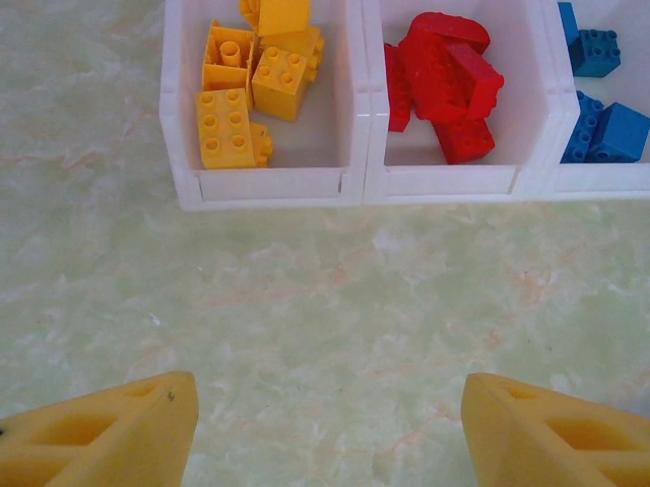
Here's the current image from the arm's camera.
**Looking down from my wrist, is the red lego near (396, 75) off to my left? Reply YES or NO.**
NO

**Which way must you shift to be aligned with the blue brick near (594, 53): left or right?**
right

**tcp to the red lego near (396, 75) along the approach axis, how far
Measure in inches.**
9.9 in

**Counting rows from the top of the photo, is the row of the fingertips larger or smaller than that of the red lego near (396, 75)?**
larger

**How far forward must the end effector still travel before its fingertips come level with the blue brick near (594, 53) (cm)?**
29.3 cm

